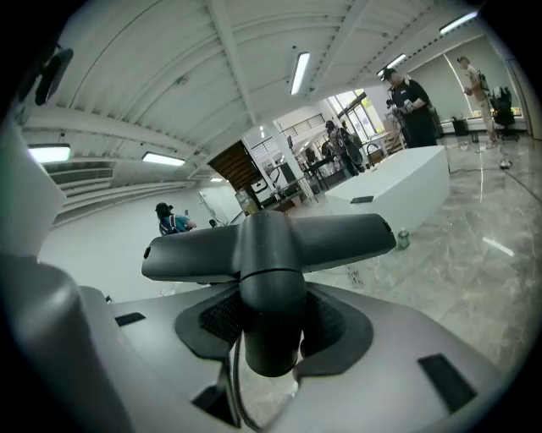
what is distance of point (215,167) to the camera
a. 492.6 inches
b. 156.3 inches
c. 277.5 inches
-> b
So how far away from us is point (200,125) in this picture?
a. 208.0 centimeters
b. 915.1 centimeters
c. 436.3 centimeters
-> a
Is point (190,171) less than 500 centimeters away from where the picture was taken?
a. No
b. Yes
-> b
